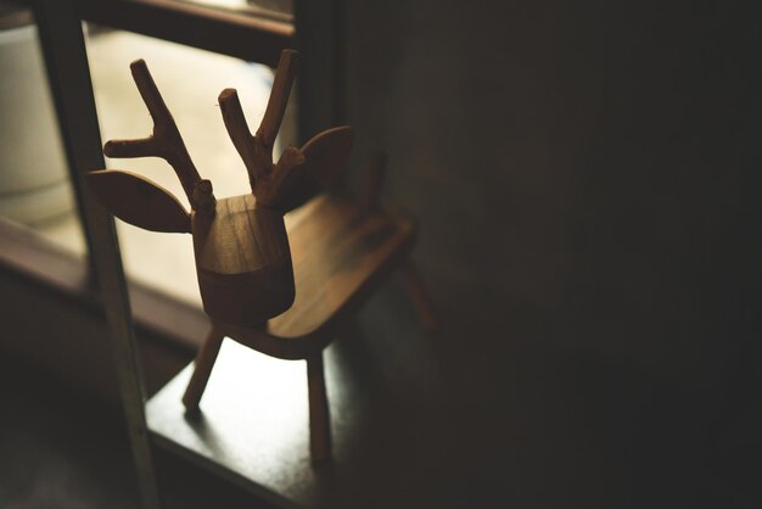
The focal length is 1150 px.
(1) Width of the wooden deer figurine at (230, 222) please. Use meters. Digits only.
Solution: 0.26
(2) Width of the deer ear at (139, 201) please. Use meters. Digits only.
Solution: 0.05
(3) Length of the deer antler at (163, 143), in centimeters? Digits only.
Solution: 19
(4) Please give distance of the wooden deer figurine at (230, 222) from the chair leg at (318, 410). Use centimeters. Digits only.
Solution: 32
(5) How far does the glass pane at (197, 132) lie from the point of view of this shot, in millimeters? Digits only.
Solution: 1844
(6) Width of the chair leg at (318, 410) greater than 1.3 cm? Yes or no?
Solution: yes
